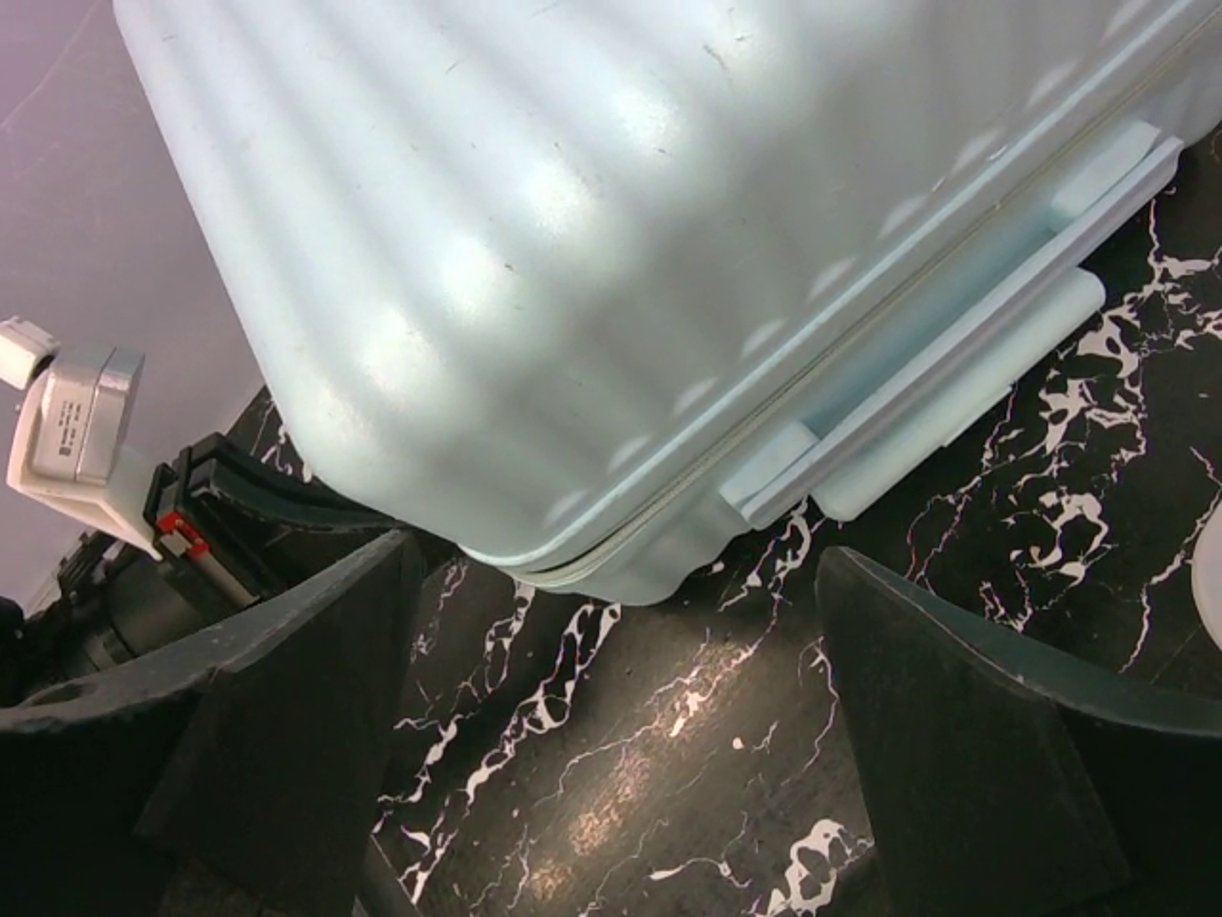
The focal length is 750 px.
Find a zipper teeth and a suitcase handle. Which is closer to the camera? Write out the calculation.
Zipper teeth: pixel (583, 564), depth ≈ 29.1 cm
Suitcase handle: pixel (927, 402), depth ≈ 35.2 cm
Compare the depths: 29.1 < 35.2
Closer to the camera: zipper teeth
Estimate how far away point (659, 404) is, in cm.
23.9
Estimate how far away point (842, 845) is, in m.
0.339
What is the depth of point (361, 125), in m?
0.243
